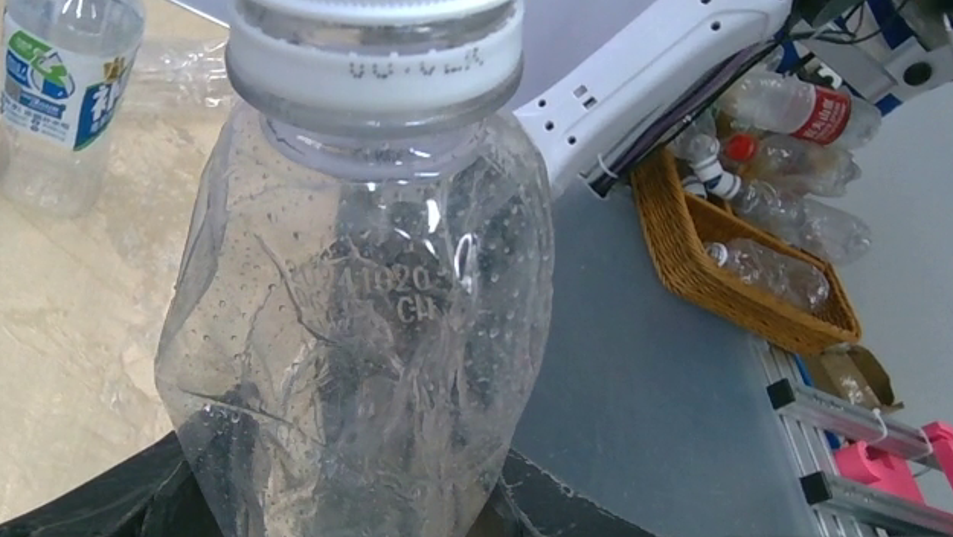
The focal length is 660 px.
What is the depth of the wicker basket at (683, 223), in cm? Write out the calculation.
Real span ≈ 30.4 cm
Opposite edges: (636, 199), (844, 342)
Span in the image = √((844 - 636)² + (342 - 199)²) = 252 px
Depth = focal length · real span / span in the image = 660 · 30.4 / 252 = 79.6 cm
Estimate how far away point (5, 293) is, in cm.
40.6
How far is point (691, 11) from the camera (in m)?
0.41
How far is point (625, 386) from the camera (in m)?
0.64
